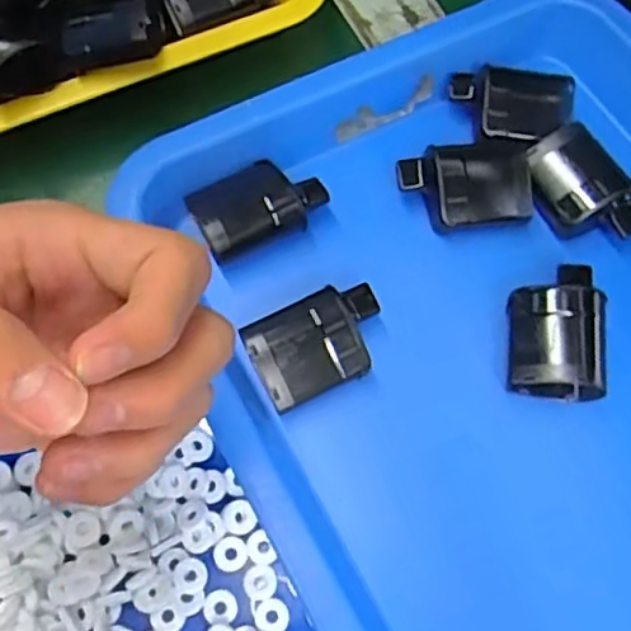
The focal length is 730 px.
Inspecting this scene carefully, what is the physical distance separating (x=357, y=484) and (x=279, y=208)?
0.386 feet

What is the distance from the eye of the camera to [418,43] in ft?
1.114

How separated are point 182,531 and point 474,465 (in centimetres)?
12.3

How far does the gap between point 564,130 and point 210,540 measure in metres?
0.234

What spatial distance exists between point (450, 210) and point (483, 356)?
6.4 cm

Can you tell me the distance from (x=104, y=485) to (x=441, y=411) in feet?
0.505

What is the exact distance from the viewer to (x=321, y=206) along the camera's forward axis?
1.070 feet

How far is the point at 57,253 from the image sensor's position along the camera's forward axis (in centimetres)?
19.0

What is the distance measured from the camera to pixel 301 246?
32.4 cm

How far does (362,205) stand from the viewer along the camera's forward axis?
1.091 feet

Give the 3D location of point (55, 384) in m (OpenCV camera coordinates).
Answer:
(-0.057, 0.015, 0.162)

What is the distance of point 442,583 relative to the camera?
28.9 cm

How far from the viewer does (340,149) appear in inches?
13.51

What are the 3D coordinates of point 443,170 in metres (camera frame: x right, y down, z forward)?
(0.055, -0.062, 0.314)

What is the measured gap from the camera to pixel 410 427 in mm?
305

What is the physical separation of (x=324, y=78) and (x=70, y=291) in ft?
0.574

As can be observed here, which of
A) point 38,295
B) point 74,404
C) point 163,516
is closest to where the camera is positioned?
point 74,404

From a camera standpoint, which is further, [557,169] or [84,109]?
[84,109]

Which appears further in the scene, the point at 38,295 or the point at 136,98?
the point at 136,98

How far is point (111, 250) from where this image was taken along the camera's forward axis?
18.8 centimetres

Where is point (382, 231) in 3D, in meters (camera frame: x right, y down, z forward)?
(0.030, -0.038, 0.328)

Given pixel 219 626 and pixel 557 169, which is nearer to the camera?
pixel 219 626

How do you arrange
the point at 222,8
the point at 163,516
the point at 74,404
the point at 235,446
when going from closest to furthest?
the point at 74,404
the point at 235,446
the point at 163,516
the point at 222,8
